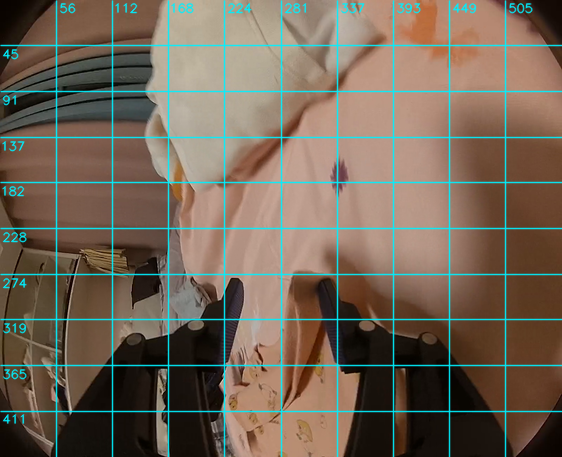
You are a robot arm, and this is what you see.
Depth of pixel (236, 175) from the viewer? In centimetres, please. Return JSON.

{"result_cm": 30.0}

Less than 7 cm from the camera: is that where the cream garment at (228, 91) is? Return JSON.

{"result": false}

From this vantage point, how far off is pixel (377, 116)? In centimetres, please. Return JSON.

{"result_cm": 10.9}

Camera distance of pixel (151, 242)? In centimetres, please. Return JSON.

{"result_cm": 146.9}

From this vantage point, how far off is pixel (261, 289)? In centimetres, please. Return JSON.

{"result_cm": 27.6}

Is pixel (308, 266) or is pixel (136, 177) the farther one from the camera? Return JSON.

{"result": "pixel (136, 177)"}

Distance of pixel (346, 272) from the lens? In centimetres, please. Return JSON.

{"result_cm": 13.5}

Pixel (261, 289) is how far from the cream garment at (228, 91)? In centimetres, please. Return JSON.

{"result_cm": 23.3}

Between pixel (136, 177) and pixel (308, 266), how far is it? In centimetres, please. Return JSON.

{"result_cm": 132.3}

